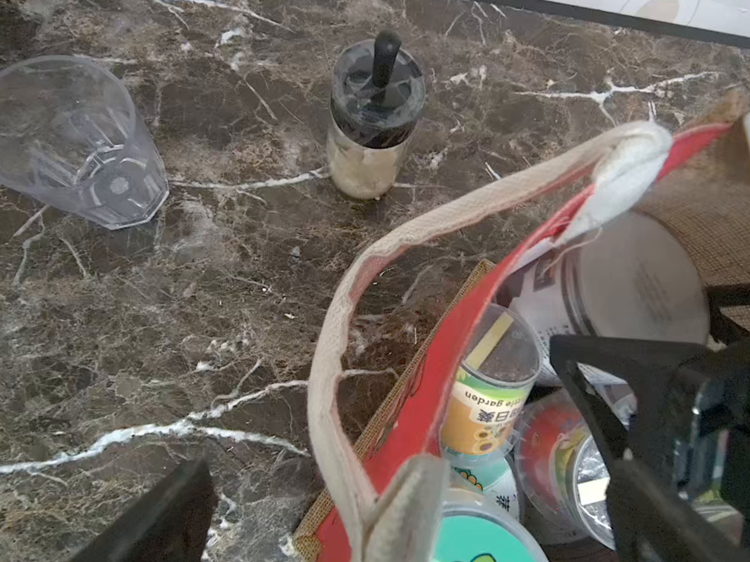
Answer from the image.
open gripper how much for the jar lid at [376, 77]? Answer in centimetres. Digits only. 6.7
how far away is the jar lid at [376, 77] from the camera in this shot
Answer in centimetres. Digits only. 25.2
